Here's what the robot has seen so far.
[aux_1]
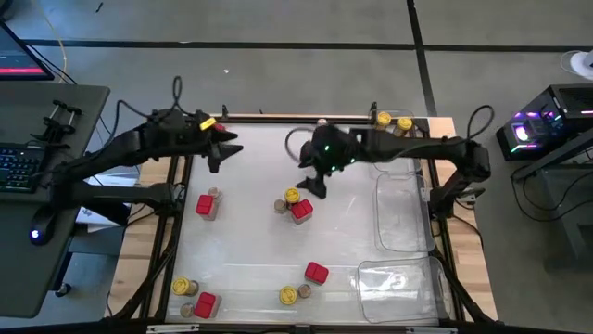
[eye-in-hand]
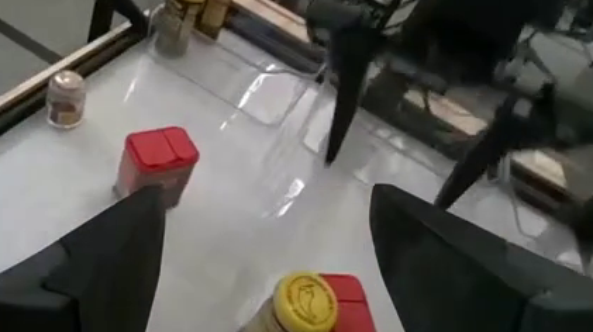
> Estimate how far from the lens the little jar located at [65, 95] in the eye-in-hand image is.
about 492 millimeters
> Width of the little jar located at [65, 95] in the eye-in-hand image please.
about 42 millimeters
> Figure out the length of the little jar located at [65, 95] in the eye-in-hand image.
about 66 millimeters
